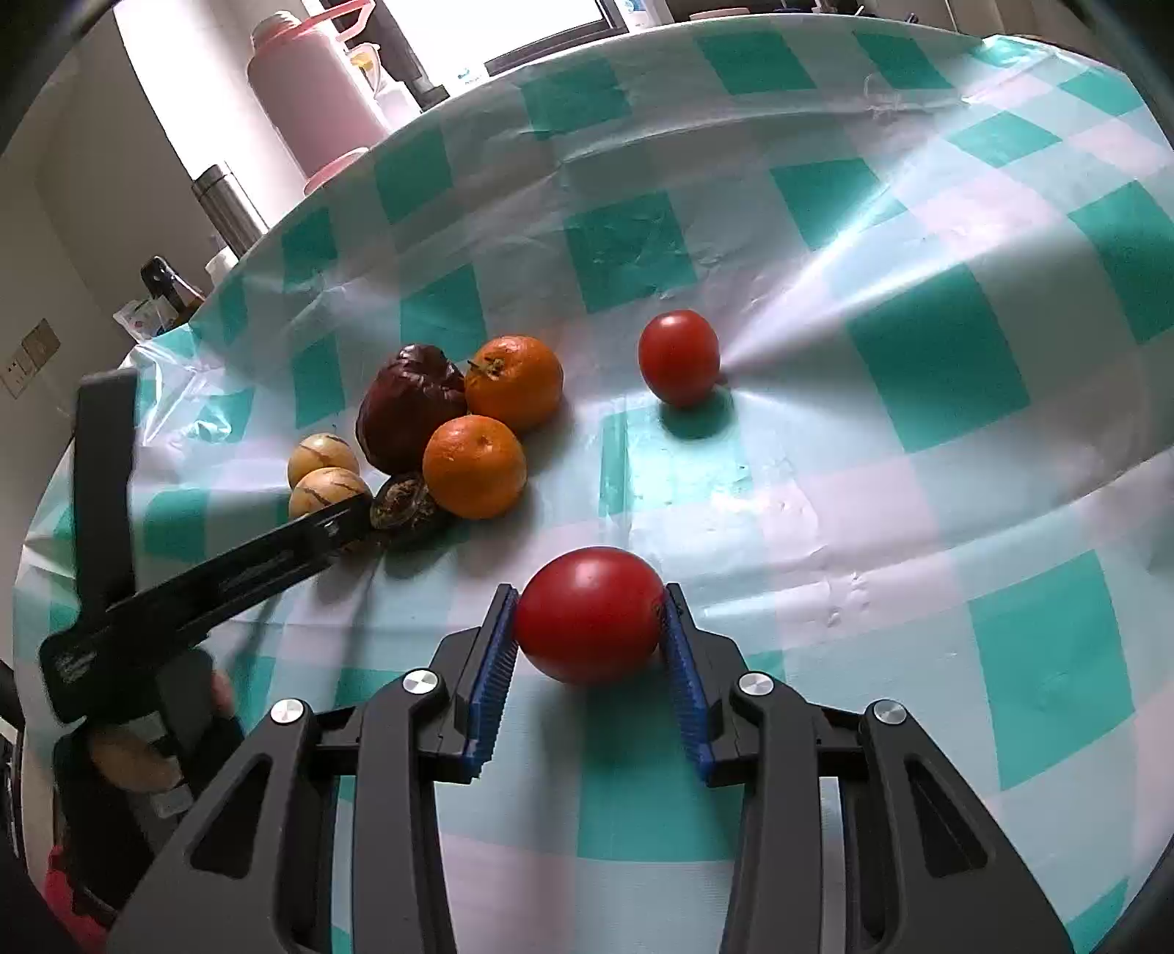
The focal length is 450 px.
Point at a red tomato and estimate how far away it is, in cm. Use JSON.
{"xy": [591, 613], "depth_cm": 10.2}
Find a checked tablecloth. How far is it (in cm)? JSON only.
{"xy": [932, 368], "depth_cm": 12.1}
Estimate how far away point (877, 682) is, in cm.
9.1
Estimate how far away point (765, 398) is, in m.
0.166
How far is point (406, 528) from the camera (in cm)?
17.9
